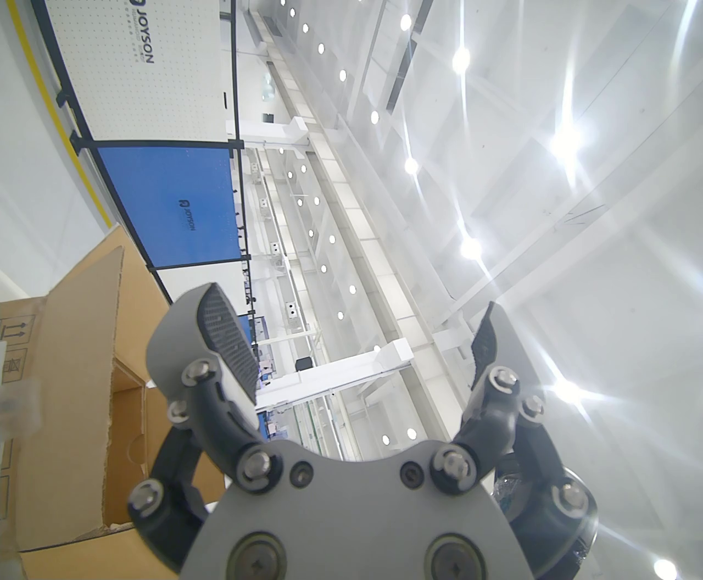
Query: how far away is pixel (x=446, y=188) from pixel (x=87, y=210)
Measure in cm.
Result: It comes to 698.0 centimeters.
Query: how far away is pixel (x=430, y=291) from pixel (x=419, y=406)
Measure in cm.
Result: It comes to 365.3 centimeters.
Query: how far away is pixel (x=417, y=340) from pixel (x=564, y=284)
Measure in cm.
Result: It comes to 437.9 centimeters.
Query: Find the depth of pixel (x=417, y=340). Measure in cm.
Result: Estimated at 830.2 centimeters.
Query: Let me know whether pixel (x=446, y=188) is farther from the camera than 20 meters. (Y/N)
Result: N
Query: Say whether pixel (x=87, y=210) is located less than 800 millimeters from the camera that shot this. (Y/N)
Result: N
